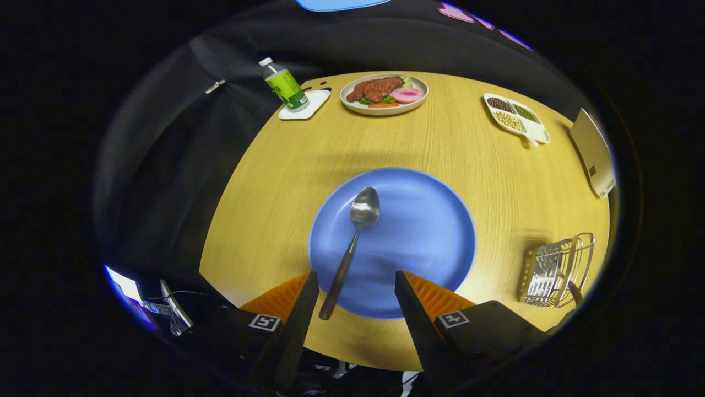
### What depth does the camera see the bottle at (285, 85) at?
about 318 mm

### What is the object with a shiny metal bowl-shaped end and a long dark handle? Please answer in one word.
Spoon

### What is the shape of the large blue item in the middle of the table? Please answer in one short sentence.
The large blue item is round.

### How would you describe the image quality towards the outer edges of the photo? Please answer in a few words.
Dark, with strong fisheye distortion

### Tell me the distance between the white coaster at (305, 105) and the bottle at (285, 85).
about 96 mm

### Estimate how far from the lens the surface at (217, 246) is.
about 301 mm

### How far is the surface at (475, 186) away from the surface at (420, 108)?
about 222 mm

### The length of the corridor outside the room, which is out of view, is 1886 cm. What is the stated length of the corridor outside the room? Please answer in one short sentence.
The corridor is stated to be 1886 cm long.

